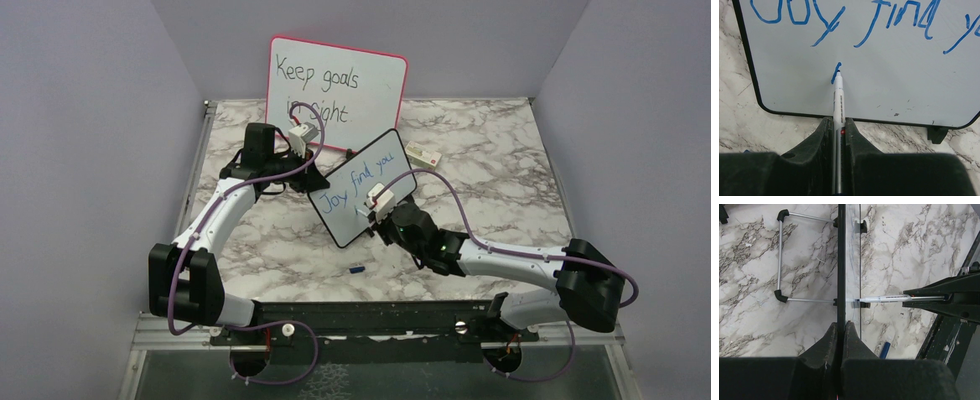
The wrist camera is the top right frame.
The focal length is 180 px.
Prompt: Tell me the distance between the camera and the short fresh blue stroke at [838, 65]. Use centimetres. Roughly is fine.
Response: 19 cm

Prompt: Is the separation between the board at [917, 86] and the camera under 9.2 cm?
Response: no

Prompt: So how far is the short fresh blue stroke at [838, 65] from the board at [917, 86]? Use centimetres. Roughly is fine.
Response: 10 cm

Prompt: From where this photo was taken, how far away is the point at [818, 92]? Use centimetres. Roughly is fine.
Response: 21 cm

